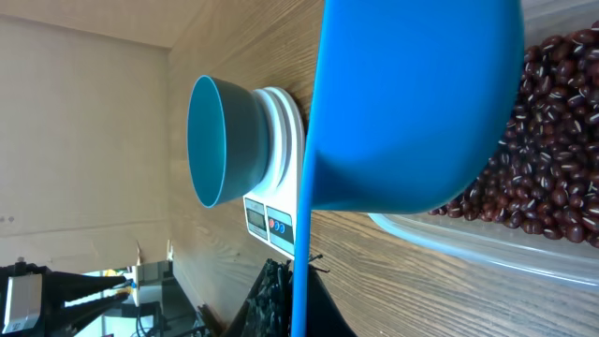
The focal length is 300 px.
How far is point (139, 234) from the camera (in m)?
1.11
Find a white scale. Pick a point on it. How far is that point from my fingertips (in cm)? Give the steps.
Where the fingertips would meet: pixel (296, 278), depth ≈ 9.5 cm
White scale: pixel (271, 200), depth ≈ 40.9 cm
Forward = object depth - fingertip depth = 40.9 - 9.5 = 31.4 cm
Right of the fingertips ≈ -3.3 cm
Down from the fingertips ≈ 1.0 cm
Distance = sqrt(forward^2 + right^2 + down^2) = sqrt(31.4^2 + (-3.3)^2 + 1.0^2) = 31.6 cm
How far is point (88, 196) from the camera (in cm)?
100.2
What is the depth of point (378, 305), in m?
0.29
